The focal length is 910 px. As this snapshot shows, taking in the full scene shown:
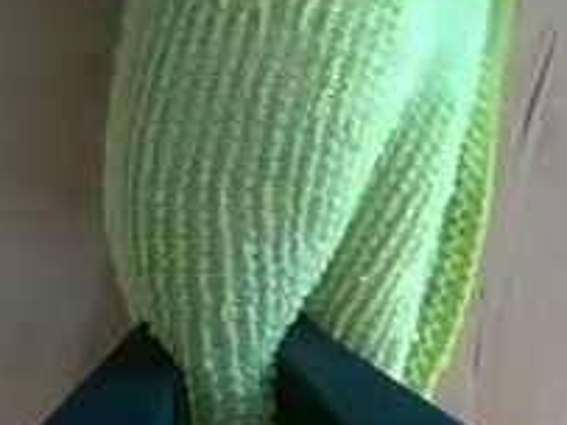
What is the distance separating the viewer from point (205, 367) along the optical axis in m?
0.093

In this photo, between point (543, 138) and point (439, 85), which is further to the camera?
point (543, 138)

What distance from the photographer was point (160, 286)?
0.302ft

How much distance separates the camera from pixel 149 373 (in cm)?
8.7

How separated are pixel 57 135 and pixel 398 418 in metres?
0.058

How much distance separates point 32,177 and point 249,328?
1.48 inches

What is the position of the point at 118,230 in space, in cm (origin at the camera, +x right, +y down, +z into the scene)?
(-1.8, 0.2, 9.5)

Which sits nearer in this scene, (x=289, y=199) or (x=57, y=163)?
(x=289, y=199)

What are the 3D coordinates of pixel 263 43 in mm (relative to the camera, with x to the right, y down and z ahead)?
(-2, -17, 91)

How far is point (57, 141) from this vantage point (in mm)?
113

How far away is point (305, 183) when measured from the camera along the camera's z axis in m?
0.092

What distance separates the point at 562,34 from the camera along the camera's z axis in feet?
0.427

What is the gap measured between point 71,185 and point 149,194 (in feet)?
0.078

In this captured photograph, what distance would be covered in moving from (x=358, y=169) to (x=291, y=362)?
0.068 ft

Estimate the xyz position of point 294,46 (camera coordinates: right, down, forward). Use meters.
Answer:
(0.001, -0.017, 0.092)

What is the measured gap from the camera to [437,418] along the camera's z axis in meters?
0.082

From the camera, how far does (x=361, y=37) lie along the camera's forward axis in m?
0.094

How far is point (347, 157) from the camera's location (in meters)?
0.094

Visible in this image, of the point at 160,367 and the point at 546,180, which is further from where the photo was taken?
the point at 546,180

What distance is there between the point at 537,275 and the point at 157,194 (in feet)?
0.177
